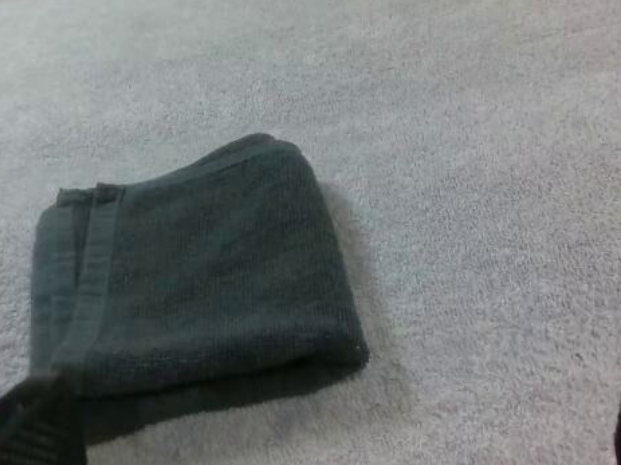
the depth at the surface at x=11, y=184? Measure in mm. 455 mm
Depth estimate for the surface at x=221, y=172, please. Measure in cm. 39.1 cm
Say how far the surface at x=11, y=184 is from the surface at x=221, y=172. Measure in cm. 14.0 cm
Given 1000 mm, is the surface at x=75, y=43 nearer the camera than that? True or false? true
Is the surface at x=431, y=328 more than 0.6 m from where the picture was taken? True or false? false
